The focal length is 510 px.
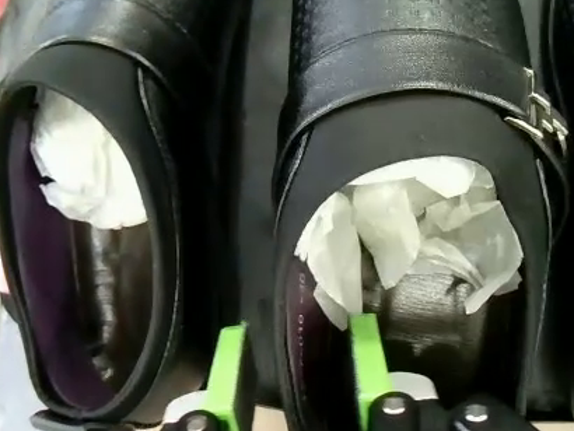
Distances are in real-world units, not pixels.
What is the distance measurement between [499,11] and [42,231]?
0.570 ft

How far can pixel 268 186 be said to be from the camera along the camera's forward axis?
21.7cm

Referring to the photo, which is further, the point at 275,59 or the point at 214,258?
the point at 275,59

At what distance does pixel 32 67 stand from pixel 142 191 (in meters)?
0.049

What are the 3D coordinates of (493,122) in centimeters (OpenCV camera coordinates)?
(4.8, -2.1, 11.0)

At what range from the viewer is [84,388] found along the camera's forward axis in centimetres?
15.6

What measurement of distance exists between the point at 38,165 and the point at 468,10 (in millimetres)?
152

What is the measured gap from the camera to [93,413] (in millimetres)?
136

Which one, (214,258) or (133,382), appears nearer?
(133,382)

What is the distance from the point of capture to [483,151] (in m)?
0.109

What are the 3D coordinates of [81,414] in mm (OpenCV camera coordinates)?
(-61, 60, 136)

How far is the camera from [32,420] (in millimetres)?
134

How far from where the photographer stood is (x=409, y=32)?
0.395ft

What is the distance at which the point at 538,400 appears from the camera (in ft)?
0.651

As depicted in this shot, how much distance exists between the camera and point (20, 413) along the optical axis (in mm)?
1258

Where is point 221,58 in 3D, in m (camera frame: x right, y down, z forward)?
(-0.024, -0.058, 0.179)

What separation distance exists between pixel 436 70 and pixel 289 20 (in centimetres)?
11.4

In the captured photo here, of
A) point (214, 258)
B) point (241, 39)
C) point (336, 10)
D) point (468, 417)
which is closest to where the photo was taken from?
point (468, 417)

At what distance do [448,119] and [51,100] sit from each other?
12.9 centimetres

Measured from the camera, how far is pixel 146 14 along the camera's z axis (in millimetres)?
147

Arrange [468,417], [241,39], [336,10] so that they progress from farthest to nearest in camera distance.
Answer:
[241,39] > [336,10] > [468,417]

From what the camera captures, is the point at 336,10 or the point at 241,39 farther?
the point at 241,39

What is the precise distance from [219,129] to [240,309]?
0.275 feet
